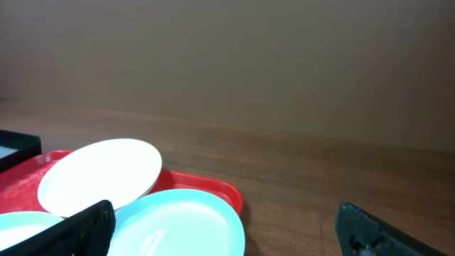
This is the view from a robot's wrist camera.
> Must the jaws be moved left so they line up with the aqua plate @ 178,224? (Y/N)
Y
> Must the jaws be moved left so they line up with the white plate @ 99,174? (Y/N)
Y
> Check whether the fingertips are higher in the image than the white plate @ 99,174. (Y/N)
N.
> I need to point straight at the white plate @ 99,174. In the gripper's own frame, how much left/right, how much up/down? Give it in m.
To line the gripper up with the white plate @ 99,174 in its own frame, it should move 0.223 meters to the left and 0.173 meters down.
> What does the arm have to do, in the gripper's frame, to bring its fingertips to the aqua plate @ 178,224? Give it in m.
Using the gripper's own axes, the move from the fingertips to the aqua plate @ 178,224 is 0.064 meters to the left, 0.175 meters down and 0.153 meters forward.
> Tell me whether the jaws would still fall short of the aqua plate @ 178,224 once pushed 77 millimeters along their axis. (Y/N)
Y
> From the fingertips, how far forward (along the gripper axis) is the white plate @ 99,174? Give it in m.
Ignoring sideways offset, the white plate @ 99,174 is ahead of the fingertips along the approach axis by 0.260 meters.
